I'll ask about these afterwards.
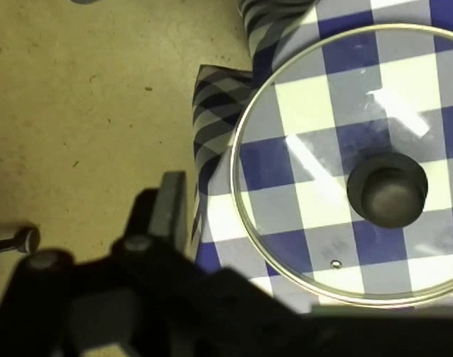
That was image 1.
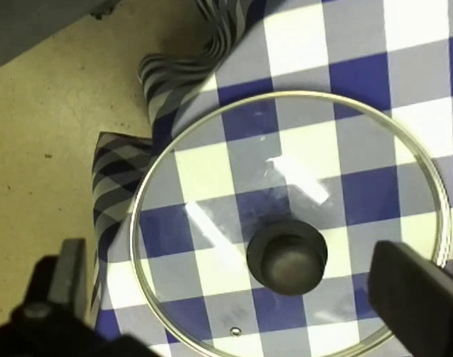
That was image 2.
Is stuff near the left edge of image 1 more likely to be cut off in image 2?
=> yes
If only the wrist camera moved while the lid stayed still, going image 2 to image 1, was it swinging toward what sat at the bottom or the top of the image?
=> the bottom
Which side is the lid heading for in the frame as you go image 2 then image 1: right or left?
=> right
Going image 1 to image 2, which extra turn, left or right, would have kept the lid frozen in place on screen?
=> left
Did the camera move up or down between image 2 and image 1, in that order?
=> down
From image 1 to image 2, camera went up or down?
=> up
